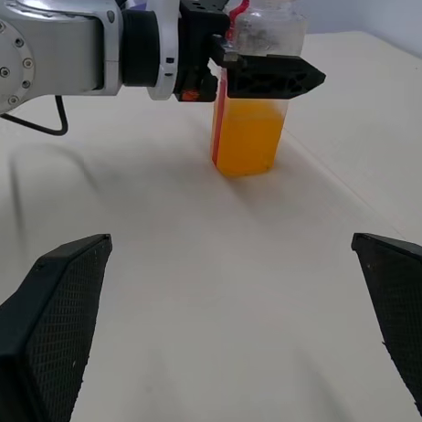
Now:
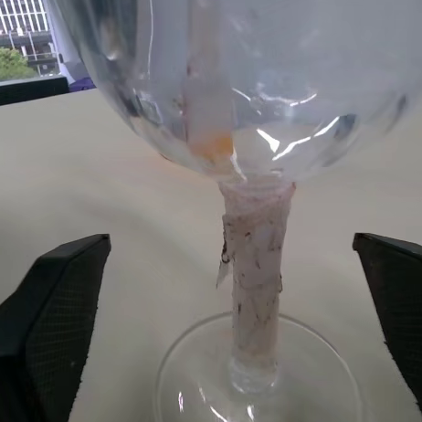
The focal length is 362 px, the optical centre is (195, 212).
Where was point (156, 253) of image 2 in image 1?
[190, 268]
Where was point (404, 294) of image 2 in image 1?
on the gripper
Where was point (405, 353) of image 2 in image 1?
on the gripper
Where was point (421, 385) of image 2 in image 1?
on the gripper
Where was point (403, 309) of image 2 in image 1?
on the gripper
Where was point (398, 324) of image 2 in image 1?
on the gripper
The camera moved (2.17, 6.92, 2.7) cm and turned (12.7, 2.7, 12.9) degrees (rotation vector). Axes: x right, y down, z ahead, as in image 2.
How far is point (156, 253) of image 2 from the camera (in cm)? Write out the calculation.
Same point in image 1: (190, 268)
Lens distortion: small
With the camera's turn undone = (190, 268) rotated by (-12.7, -2.7, -12.9) degrees = (195, 356)
Parallax in y = 356 − 253 = 103 px
Pixels from centre = 356 − 212 = 144 px
Depth = (focal length × move down − pixels from centre × move ahead) / parallax = (362 × 6.92 − 144 × 2.7) / 103 = (2505.04 − 388.8) / 103 = 2116.24 / 103 = 20.5 cm
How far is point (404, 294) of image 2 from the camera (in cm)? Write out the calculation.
Same point in image 1: it moves with the camera, so can't triangulate
Depth ≈ 7.7 cm
